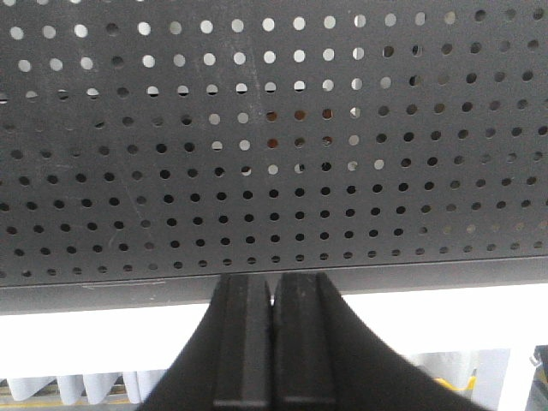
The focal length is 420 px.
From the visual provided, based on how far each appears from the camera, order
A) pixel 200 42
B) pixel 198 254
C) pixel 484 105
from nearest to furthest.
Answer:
pixel 200 42 → pixel 484 105 → pixel 198 254

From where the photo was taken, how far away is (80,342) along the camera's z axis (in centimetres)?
27.5

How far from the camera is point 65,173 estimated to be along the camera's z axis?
0.244 meters

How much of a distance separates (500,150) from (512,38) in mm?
63

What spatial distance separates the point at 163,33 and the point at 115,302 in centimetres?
17.4

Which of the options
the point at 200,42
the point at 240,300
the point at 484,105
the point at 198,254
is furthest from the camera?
the point at 198,254

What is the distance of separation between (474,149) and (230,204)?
5.83 inches

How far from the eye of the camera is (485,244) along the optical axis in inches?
11.02

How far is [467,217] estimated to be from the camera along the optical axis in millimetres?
270

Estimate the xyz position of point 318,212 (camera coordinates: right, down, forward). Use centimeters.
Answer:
(2.8, 1.2, 26.3)

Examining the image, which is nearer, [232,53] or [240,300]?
[240,300]

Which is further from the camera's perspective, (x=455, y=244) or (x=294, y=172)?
(x=455, y=244)

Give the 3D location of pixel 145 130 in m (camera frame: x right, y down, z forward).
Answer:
(-0.071, -0.035, 0.236)

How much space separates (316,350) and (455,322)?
23.8cm

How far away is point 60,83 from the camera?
224 millimetres

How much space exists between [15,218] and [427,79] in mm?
250

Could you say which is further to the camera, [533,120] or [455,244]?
[455,244]

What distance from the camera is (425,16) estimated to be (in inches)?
8.73

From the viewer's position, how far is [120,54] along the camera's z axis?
0.219m

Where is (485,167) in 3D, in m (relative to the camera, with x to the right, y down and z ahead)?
(0.127, -0.015, 0.257)

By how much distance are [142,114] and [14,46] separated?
69mm

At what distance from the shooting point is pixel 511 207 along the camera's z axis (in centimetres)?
27.0

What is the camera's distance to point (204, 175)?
0.249 meters
